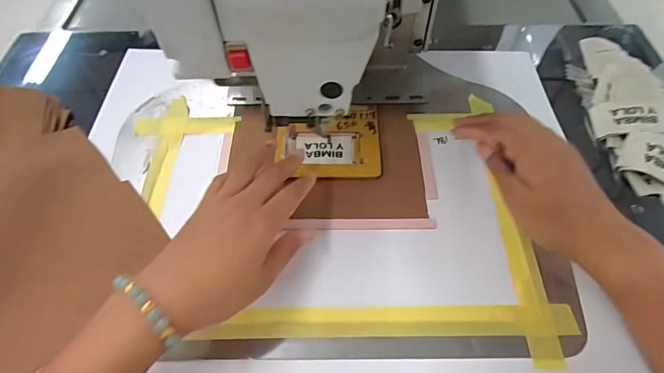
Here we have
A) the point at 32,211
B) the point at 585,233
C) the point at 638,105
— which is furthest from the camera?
the point at 638,105

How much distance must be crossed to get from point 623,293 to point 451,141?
0.656 feet

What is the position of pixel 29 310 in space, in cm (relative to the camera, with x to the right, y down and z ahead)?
(-26.9, 11.0, 36.2)

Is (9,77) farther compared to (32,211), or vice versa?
(9,77)

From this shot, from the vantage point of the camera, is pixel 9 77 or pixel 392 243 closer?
pixel 392 243

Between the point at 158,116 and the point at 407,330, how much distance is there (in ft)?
1.112

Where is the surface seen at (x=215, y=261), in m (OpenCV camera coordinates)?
(-0.079, 0.051, 0.276)

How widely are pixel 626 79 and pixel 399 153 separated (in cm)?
26.6

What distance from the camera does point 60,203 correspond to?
1.299ft

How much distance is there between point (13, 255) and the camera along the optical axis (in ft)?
1.173

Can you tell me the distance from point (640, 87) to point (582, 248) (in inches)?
10.18

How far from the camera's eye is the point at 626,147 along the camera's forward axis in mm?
405

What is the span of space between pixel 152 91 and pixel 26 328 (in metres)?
0.265

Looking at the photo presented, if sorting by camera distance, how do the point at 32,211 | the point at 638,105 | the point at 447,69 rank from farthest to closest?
the point at 447,69 > the point at 638,105 > the point at 32,211

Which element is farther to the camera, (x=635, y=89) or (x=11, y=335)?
(x=635, y=89)

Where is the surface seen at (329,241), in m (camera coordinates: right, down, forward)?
(-0.002, 0.048, 0.358)

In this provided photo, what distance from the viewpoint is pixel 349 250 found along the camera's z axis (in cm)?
35.8

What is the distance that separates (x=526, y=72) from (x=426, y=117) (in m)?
0.145

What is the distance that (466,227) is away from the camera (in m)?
0.367

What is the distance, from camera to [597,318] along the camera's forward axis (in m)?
0.319

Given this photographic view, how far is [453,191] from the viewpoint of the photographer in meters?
0.389

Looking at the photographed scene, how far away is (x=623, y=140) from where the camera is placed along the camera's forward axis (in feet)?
1.356

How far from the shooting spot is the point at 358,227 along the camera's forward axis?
37.1cm
